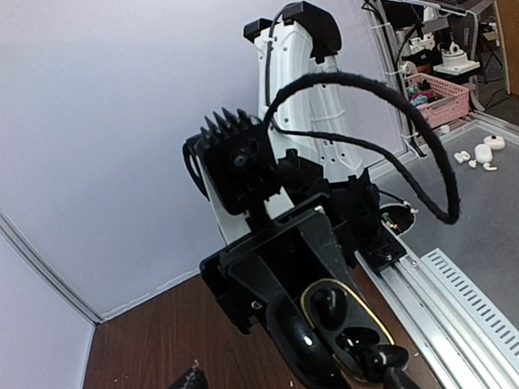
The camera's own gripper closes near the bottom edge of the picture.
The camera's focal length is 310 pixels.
[request] From where the fingers are now, what move reaches the open charging case at (x=310, y=353)? Give all three directions.
[reply] 0.6 centimetres to the right, 0.1 centimetres up, 1.4 centimetres forward
